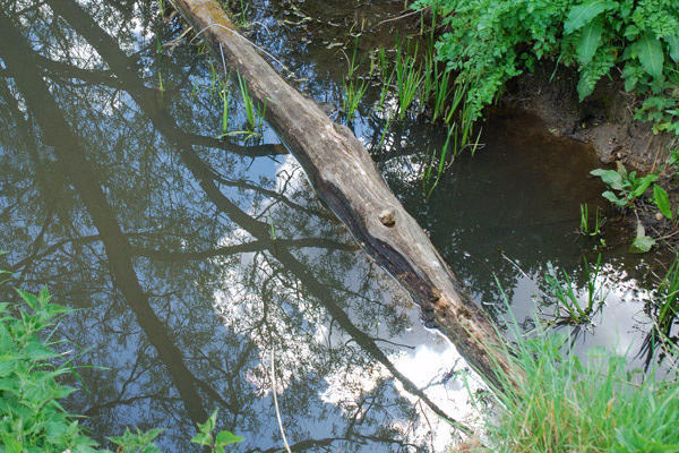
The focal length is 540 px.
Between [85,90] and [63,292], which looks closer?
[63,292]

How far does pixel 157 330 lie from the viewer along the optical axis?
2.93m

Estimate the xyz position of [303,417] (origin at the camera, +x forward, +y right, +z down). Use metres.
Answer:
(2.54, -0.17, 0.89)

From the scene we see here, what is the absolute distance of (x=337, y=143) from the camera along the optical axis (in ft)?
11.9

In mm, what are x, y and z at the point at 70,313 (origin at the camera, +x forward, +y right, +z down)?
(2973, -1471, 474)

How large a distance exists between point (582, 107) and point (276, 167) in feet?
8.02

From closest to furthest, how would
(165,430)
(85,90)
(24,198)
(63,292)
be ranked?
(165,430) → (63,292) → (24,198) → (85,90)

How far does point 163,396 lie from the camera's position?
8.57 ft

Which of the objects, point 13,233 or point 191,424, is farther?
point 13,233

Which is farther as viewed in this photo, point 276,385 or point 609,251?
point 609,251

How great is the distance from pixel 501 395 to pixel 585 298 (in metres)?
1.42

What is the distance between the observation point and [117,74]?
197 inches

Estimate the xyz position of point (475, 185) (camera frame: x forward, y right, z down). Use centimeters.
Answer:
(395, 99, -30)

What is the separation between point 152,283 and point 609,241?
2846 mm

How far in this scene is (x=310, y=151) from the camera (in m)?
3.70

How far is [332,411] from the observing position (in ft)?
8.46

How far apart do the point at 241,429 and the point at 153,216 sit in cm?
177

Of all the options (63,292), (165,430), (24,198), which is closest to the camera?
(165,430)

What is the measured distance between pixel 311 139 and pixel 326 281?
1020mm

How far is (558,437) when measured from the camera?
5.72ft

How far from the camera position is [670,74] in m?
3.64

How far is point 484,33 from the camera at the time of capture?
390 centimetres

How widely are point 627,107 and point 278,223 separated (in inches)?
105
